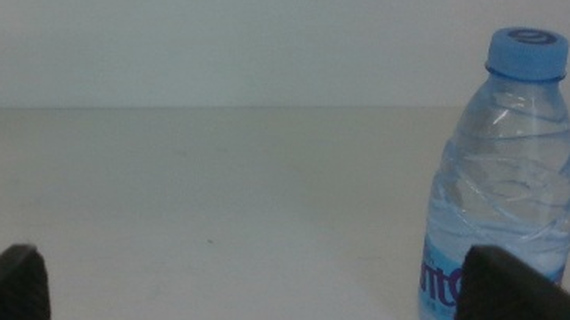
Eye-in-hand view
**Question:** Give the distance from the end effector fingertips to the bottle near (505, 193). Use millimeters. A rough figure will do.
**Answer:** 230 mm

